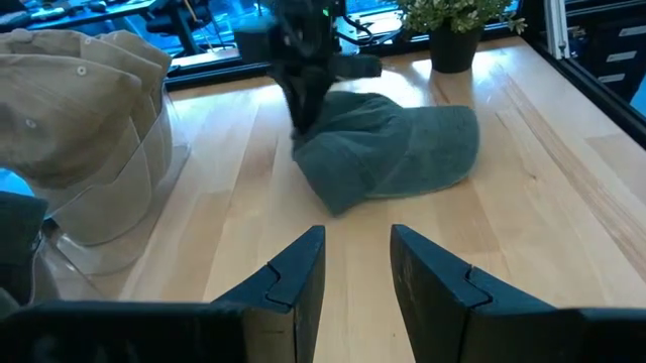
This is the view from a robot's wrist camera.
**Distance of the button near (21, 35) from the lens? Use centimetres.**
It's roughly 34.5 centimetres from the lens.

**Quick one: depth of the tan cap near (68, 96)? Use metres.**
About 0.302 metres.

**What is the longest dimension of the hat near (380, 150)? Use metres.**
Around 0.207 metres, longest side.

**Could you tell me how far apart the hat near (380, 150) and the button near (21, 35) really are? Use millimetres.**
I get 400 millimetres.

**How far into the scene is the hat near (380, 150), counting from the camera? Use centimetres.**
35.1 centimetres.

